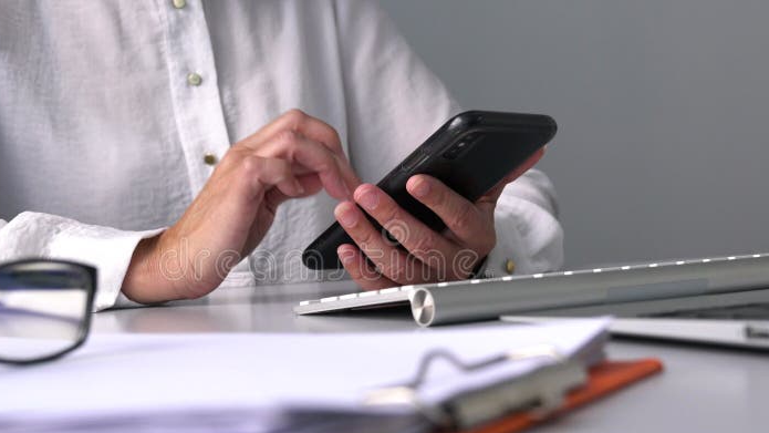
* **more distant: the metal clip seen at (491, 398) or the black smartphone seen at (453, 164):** The black smartphone
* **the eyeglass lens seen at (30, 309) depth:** 57.9 cm
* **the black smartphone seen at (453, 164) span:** 16.0 cm
